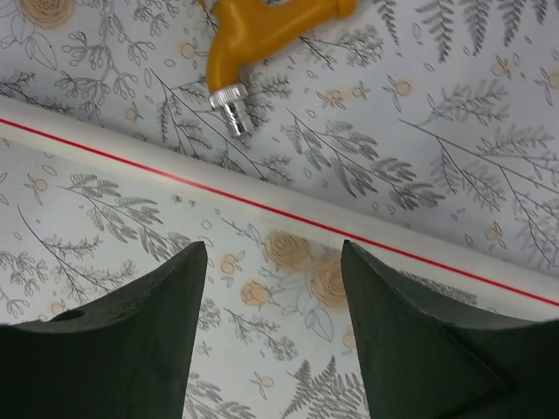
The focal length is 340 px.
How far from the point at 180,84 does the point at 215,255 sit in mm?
112

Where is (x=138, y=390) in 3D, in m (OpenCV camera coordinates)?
(-0.032, 0.041, 0.077)

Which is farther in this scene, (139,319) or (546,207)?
(546,207)

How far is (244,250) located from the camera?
0.23 m

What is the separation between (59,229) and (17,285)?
0.180ft

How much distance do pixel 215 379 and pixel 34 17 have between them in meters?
0.27

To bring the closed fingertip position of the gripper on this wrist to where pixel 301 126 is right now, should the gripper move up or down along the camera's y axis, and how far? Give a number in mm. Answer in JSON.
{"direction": "up", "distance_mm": 70}

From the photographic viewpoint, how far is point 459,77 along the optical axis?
0.665ft

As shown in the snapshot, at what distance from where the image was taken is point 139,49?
21.4 centimetres

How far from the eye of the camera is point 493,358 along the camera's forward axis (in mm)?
51

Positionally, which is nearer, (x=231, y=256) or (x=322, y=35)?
(x=322, y=35)

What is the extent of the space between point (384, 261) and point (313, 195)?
6.0 cm

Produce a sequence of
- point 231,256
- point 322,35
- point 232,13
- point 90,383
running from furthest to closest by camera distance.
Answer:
1. point 231,256
2. point 322,35
3. point 232,13
4. point 90,383

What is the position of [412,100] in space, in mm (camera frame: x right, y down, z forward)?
(82, -67, 207)

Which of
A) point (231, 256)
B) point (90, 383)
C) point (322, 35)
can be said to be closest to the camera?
point (90, 383)

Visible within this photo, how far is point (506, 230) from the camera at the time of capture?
0.702ft

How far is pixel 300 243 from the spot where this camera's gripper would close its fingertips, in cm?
7.7

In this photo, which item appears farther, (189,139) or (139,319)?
(189,139)

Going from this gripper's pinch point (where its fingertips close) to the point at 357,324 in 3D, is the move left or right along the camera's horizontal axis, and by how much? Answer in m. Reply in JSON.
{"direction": "right", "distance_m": 0.031}

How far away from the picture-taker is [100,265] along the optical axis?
237 millimetres

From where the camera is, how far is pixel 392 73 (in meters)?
0.20

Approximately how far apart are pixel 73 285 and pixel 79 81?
0.455 feet

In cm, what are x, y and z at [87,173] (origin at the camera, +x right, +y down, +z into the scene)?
(-12.8, -2.5, 22.8)

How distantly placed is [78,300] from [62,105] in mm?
135

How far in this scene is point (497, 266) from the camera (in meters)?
0.20

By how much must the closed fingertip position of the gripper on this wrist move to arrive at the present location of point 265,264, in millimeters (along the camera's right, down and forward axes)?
(-6, 19, 79)

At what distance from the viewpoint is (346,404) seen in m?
0.24
